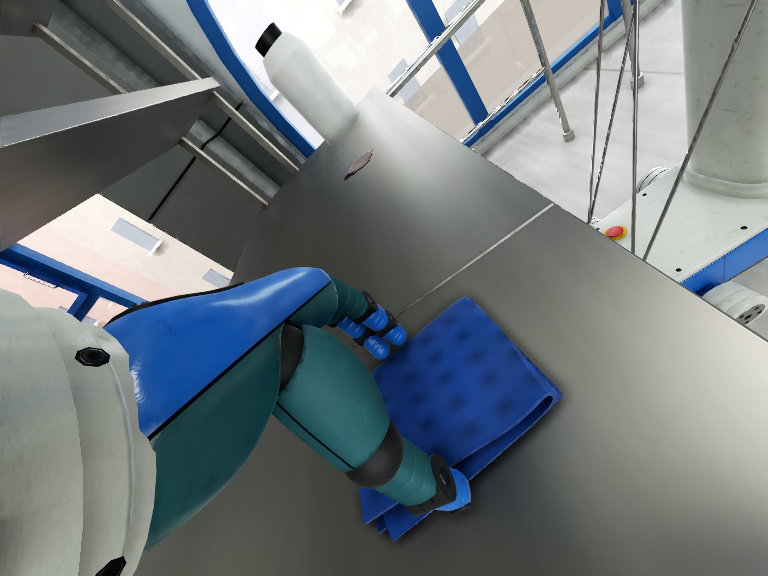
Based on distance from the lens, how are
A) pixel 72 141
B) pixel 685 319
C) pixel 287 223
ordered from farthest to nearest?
pixel 287 223 → pixel 72 141 → pixel 685 319

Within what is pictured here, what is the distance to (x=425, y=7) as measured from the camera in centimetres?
141.8

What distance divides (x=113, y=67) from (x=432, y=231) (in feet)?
5.638

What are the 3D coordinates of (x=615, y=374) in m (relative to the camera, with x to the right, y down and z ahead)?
(0.105, 0.039, 0.127)

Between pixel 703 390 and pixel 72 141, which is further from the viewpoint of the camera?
pixel 72 141

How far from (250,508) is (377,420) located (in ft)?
0.775

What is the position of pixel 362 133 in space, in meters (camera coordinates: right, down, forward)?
(-0.053, -0.384, 0.697)

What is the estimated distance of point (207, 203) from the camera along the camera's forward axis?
1.555 meters

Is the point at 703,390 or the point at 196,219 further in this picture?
the point at 196,219

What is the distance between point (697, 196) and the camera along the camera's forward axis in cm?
63.4

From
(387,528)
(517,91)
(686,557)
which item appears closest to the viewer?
(686,557)

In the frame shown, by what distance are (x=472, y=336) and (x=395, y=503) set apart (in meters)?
0.100

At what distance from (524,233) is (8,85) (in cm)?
204.3

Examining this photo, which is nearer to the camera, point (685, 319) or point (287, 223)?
point (685, 319)

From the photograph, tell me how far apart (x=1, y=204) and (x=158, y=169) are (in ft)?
4.390

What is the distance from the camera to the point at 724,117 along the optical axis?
50.4 centimetres

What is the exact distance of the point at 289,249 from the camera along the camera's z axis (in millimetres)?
576

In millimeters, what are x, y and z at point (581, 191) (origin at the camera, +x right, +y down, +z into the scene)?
(878, -429, 1247)

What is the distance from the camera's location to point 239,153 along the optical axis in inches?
63.36

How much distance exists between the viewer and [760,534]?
84 millimetres

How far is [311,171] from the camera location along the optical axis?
875mm

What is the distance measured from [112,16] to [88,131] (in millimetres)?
1447

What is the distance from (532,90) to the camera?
173.5cm
